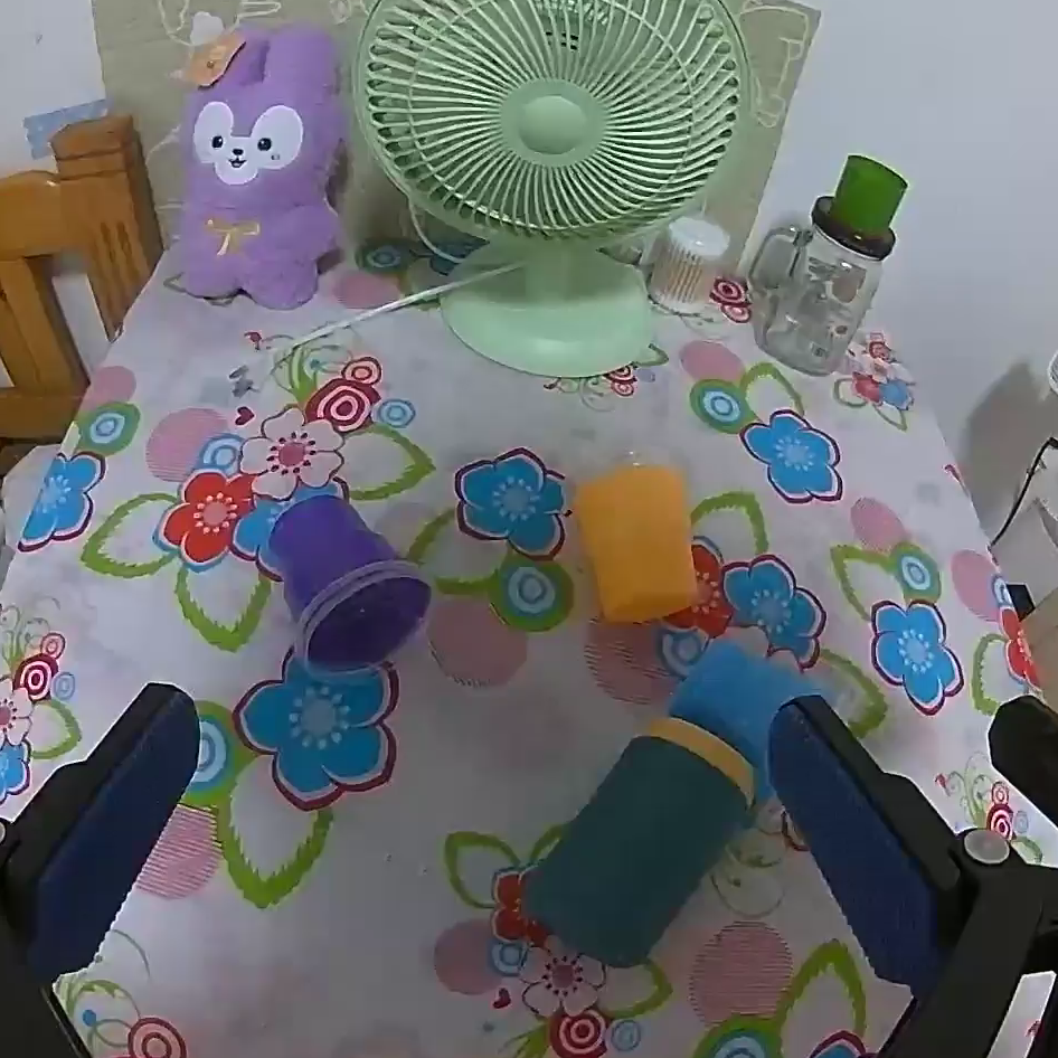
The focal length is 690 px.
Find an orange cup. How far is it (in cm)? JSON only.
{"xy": [635, 540], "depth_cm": 35.7}
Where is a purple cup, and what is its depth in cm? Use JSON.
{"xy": [350, 586], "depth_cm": 30.4}
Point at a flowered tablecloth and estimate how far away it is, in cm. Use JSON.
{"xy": [359, 998], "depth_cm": 24.9}
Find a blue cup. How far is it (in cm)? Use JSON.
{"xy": [740, 701], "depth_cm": 30.0}
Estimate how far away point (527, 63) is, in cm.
29.4
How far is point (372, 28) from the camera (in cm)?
30.0
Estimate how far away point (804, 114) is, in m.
0.492
